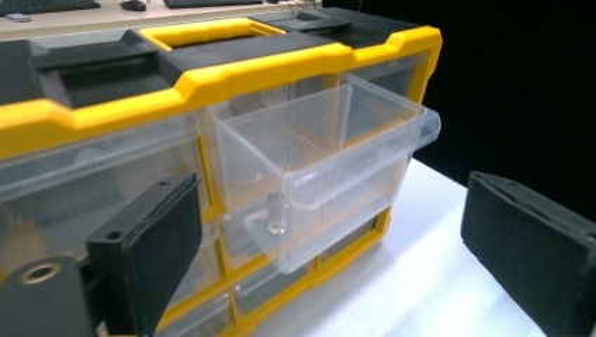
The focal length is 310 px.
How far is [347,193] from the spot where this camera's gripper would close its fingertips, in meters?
0.07

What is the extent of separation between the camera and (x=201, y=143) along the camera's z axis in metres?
0.20

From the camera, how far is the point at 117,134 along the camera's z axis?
6.06 inches

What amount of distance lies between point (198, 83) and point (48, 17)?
1.30m

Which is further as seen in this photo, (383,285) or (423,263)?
(423,263)

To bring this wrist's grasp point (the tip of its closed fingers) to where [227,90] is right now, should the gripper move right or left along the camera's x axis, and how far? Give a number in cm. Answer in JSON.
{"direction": "left", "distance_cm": 5.3}

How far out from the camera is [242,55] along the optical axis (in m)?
0.21

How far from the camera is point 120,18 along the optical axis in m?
1.06

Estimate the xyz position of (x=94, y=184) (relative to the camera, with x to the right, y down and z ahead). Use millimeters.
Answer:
(-114, 9, 170)

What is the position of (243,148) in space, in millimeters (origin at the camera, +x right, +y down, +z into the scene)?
(-28, -11, 157)

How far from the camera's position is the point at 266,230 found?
0.18 metres

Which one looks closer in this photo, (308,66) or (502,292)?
(308,66)

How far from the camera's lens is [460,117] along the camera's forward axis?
1133 mm

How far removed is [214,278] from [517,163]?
1125mm

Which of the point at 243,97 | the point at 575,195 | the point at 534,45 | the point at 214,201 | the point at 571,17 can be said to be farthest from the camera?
the point at 575,195

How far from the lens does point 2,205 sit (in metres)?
0.15

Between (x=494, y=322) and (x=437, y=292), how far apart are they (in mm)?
70

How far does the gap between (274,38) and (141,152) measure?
146 mm

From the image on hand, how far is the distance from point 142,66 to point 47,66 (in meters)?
0.05

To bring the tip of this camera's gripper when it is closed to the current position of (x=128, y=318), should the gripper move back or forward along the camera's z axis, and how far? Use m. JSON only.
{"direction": "back", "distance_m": 0.049}

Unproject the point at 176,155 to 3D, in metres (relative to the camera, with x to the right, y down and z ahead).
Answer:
(-0.077, -0.009, 0.192)

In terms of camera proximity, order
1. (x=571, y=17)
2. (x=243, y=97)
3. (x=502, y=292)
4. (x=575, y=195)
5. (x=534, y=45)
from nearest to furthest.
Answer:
(x=243, y=97) → (x=502, y=292) → (x=571, y=17) → (x=534, y=45) → (x=575, y=195)

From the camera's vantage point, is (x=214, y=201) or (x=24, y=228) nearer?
(x=24, y=228)

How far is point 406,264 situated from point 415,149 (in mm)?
319

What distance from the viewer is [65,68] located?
0.18 m

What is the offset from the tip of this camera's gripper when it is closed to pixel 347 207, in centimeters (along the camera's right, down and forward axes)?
(2.2, 1.7, 8.0)

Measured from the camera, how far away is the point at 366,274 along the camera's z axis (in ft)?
1.42
